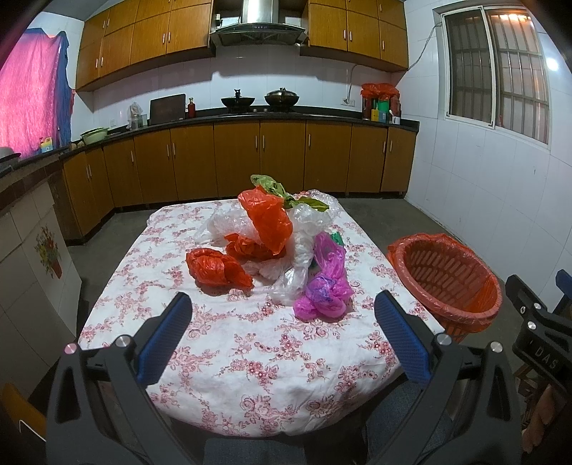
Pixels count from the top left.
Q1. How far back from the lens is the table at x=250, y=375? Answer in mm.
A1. Around 211 millimetres.

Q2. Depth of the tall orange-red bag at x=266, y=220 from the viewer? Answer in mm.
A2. It's about 318 millimetres away.

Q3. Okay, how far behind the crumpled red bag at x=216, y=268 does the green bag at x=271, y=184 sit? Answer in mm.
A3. Roughly 129 millimetres.

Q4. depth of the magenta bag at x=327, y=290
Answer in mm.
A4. About 277 millimetres from the camera.

